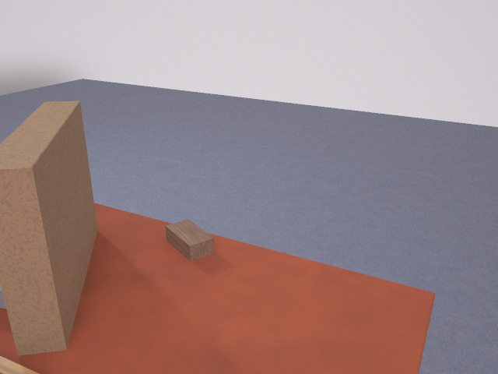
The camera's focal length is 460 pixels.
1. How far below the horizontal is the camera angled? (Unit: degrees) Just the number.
23
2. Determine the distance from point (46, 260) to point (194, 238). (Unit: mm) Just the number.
209
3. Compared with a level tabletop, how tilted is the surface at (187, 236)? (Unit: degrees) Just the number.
0
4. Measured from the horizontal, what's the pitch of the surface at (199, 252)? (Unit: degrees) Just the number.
90
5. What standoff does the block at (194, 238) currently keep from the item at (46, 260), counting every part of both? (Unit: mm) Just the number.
92
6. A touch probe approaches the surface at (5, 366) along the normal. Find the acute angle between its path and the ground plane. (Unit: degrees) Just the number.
90
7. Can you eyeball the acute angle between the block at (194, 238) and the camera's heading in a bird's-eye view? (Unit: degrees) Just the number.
37
